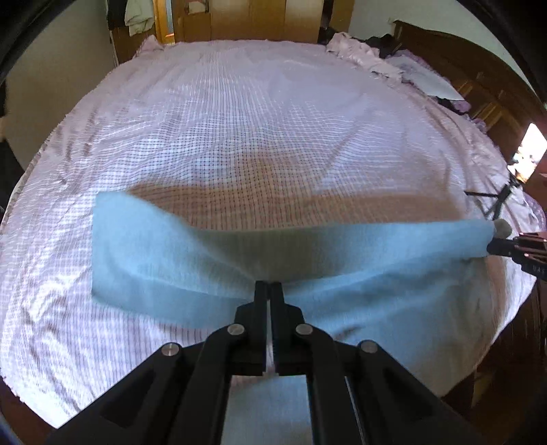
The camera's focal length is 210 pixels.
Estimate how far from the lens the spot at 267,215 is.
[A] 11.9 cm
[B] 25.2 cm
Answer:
[B]
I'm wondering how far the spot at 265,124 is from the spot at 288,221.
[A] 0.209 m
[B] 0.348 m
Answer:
[A]
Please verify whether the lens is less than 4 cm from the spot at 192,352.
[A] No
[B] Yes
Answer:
[A]
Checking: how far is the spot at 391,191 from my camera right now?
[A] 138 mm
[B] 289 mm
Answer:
[B]
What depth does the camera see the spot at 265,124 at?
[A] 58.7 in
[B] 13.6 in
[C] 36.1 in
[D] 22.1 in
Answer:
[B]
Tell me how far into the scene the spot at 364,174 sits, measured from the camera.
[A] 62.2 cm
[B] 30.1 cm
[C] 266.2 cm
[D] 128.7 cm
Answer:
[B]
